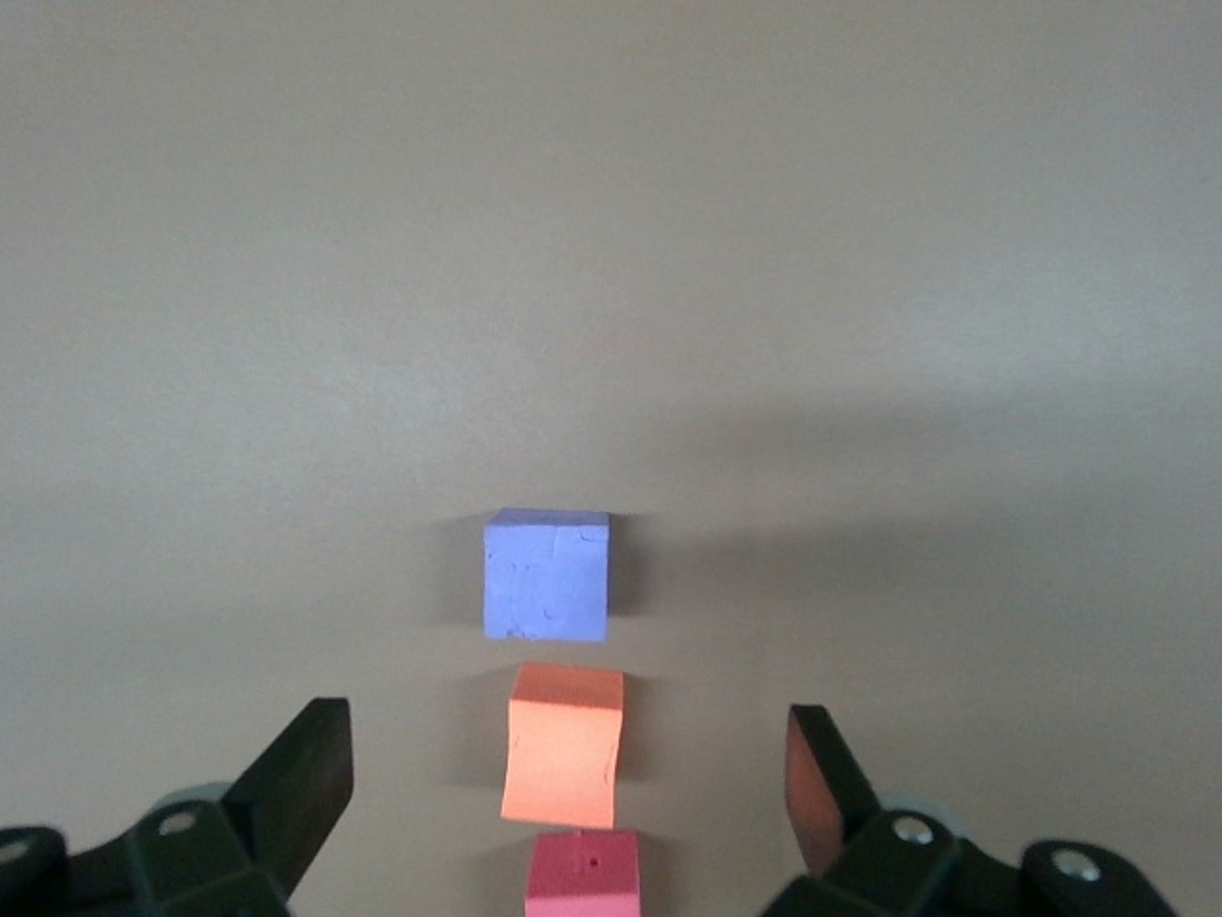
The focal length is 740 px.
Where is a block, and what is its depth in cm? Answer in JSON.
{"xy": [545, 554], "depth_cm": 37.0}
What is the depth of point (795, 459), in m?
0.425
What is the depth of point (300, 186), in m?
0.412
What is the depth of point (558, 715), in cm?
37.8
